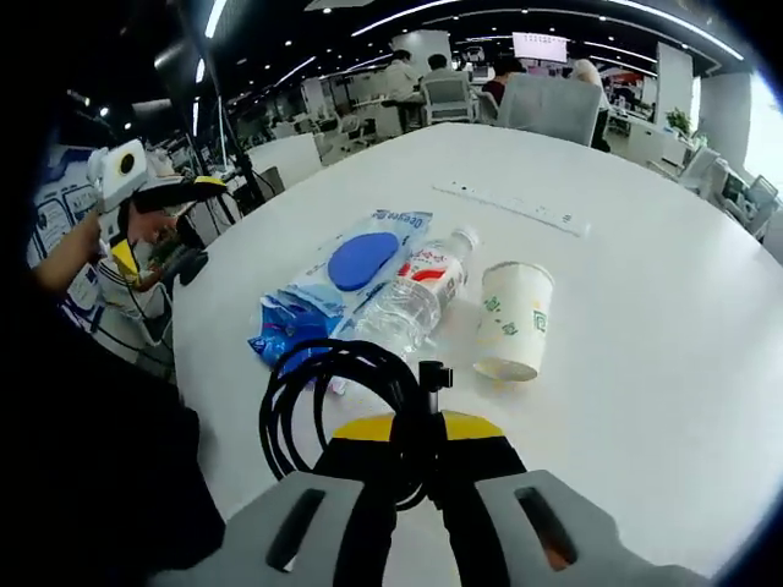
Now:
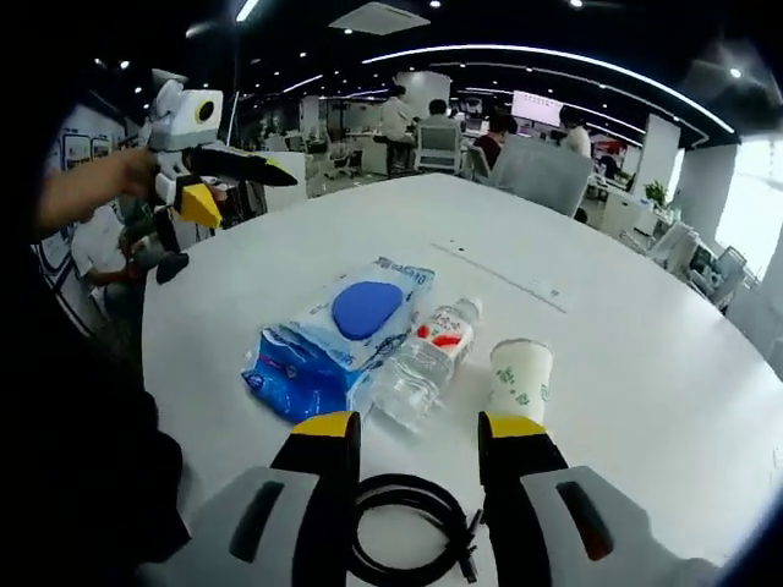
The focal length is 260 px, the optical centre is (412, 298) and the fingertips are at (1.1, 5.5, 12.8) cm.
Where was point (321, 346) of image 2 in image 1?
[315, 302]
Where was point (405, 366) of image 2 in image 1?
[385, 307]
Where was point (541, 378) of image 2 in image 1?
[533, 304]
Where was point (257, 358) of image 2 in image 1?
[261, 325]
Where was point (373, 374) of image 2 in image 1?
[356, 319]
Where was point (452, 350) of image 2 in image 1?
[434, 284]
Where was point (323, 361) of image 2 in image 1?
[315, 315]
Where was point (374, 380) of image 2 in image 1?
[356, 325]
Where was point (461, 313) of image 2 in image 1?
[451, 246]
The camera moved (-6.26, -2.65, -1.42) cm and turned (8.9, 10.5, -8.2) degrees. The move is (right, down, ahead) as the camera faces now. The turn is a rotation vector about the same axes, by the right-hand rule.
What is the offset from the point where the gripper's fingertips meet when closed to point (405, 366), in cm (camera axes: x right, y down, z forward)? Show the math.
In image 1: (385, 307)
Lens distortion: small
Without the rotation = (385, 307) rotated by (-8.9, -10.5, 8.2) degrees = (330, 341)
Parallax in x = 330 − 405 = -75 px
Pixels from centre = 330 − 412 = -82 px
Depth = (focal length × move right − pixels from centre × move ahead) / parallax = (260 × (-6.26) − (-82) × (-1.42)) / (-75) = (-1627.6 − 116.44) / (-75) = -1744.04 / (-75) = 23.3 cm
Right of the camera = (x − centre x) × depth / focal length = (405 − 412) × 23.3 / 260 = -0.6 cm
Down from the camera = (y − centre y) × depth / focal length = (366 − 298) × 23.3 / 260 = 6.1 cm
From the fingertips = (right, down, depth) − fingertips = (-0.6, 6.1, 23.3) − (1.1, 5.5, 12.8) = (-1.7, 0.6, 10.5) cm
Is that point where the fingertips would close? no
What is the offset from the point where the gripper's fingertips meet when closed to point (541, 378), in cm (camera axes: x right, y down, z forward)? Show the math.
In image 1: (533, 304)
Lens distortion: too large to triangulate
Estimated depth ≈ 20.8 cm
Right of the camera ≈ 11.7 cm
Down from the camera ≈ 7.2 cm
From the fingertips = (right, down, depth) − fingertips = (11.7, 7.2, 20.8) − (1.1, 5.5, 12.8) = (10.6, 1.7, 8.0) cm
Is that point where the fingertips would close? no
